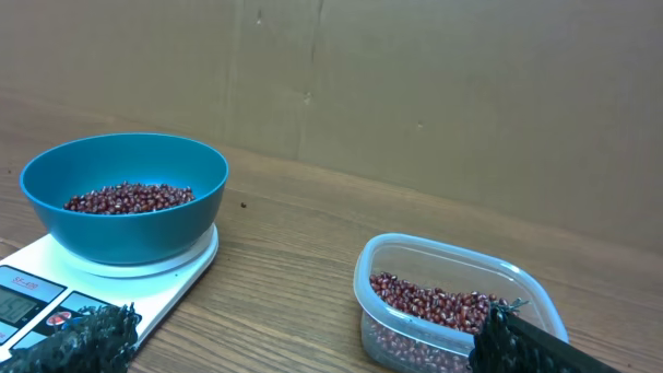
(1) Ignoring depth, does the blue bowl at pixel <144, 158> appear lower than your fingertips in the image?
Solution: No.
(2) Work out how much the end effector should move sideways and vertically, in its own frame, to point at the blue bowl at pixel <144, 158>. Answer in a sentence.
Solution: It's 0.186 metres to the left and 0.054 metres down.
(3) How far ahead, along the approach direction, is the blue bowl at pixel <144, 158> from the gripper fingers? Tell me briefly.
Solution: About 0.299 metres along the axis.
